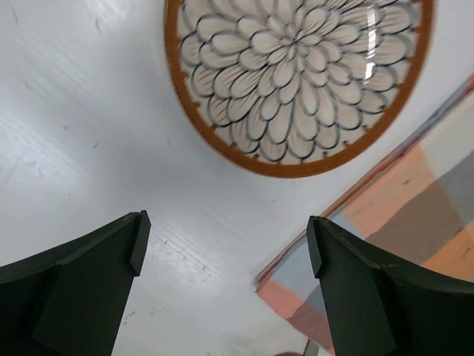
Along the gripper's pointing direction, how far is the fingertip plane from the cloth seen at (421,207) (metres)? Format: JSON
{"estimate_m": 0.130}
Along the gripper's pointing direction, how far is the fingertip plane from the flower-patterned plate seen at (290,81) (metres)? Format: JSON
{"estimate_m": 0.152}
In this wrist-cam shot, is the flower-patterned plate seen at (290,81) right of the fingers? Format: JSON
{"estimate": true}
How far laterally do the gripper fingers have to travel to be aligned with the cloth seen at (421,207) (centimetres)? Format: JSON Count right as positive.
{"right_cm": 21.8}
